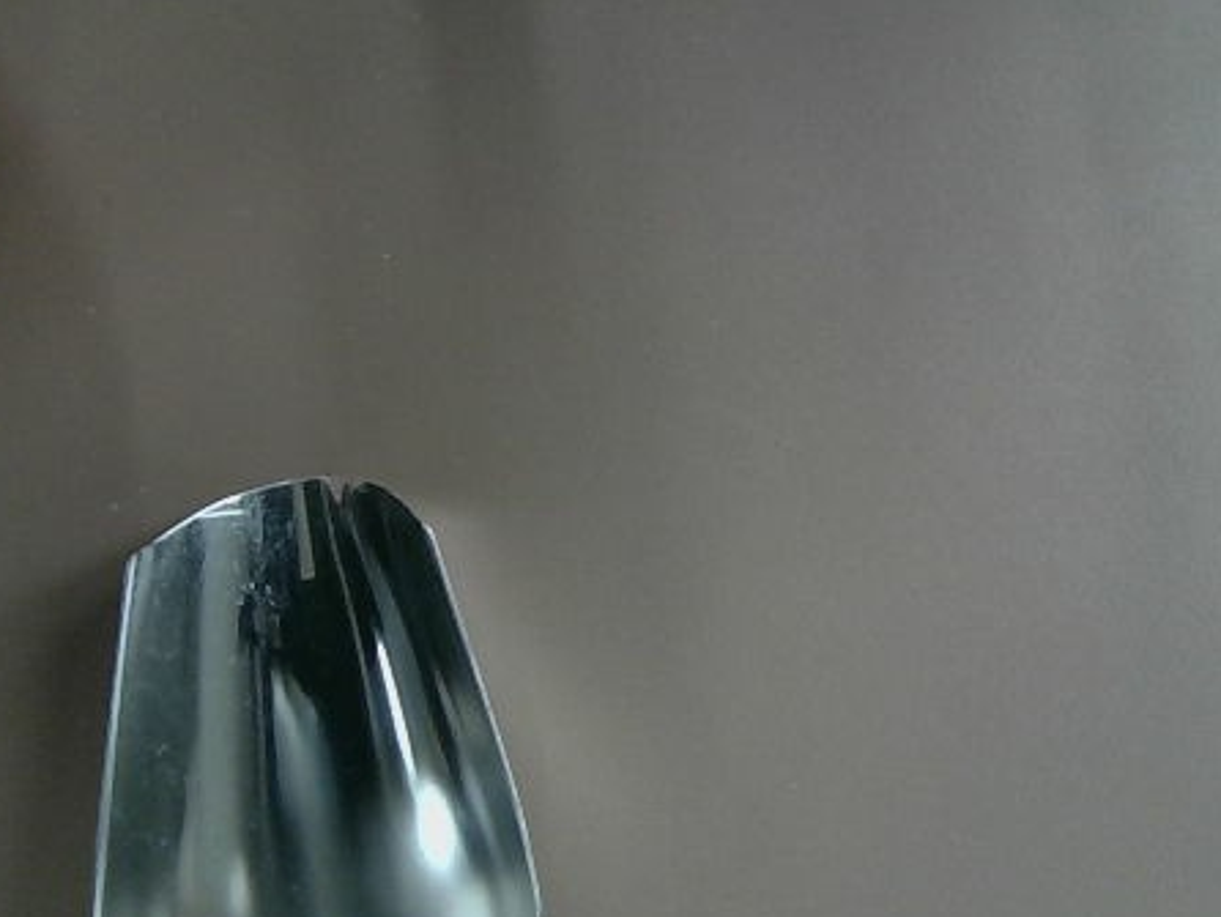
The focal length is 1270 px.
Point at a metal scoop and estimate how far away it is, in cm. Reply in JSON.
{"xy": [316, 896], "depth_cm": 28.6}
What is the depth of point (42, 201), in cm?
29.9
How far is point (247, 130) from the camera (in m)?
0.297
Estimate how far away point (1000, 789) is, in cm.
30.7
